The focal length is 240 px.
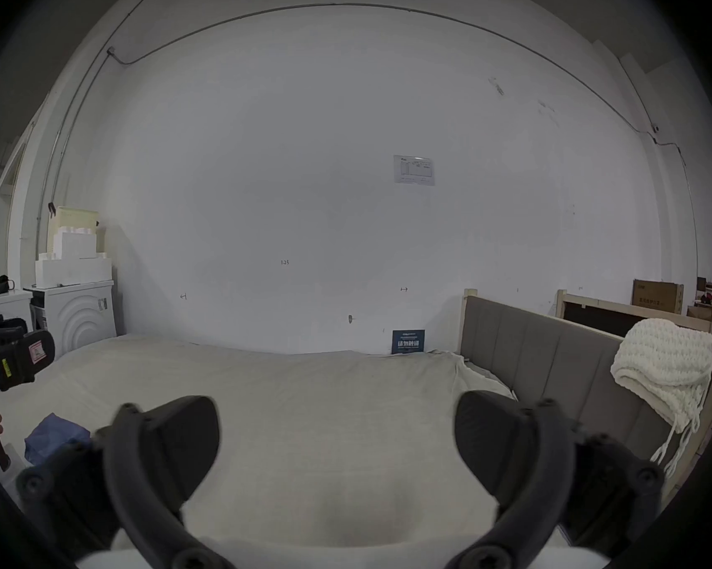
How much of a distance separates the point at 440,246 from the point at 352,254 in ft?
1.540

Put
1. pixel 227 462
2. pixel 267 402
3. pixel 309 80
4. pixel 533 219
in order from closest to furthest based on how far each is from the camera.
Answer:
pixel 227 462 → pixel 267 402 → pixel 309 80 → pixel 533 219

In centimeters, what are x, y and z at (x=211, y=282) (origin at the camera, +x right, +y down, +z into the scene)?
(-79.5, -1.0, 114.3)

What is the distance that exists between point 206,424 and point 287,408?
67.7 cm

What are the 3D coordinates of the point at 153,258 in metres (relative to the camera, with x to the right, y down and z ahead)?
(-1.264, -0.166, 1.109)

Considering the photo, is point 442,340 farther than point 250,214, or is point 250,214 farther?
point 442,340

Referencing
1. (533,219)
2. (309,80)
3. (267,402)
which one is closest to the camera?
(267,402)

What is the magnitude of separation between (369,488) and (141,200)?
1.891 metres

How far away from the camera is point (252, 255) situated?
3.759 ft

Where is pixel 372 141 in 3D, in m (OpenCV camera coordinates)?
(0.100, -0.771, 1.129)

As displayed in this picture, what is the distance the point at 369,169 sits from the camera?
1142 millimetres

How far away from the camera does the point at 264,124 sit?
42.63 inches

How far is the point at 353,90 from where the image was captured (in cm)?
109.1

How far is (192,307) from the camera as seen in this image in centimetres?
114.7

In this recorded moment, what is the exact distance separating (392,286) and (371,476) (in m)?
0.904

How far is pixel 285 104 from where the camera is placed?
3.535ft

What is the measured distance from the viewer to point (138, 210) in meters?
1.074

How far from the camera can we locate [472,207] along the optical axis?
1.182 meters

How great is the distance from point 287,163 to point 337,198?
0.344m

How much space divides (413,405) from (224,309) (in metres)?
1.050

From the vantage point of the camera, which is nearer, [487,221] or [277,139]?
[277,139]

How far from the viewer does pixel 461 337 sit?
1157 millimetres

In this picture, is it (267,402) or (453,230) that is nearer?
(267,402)
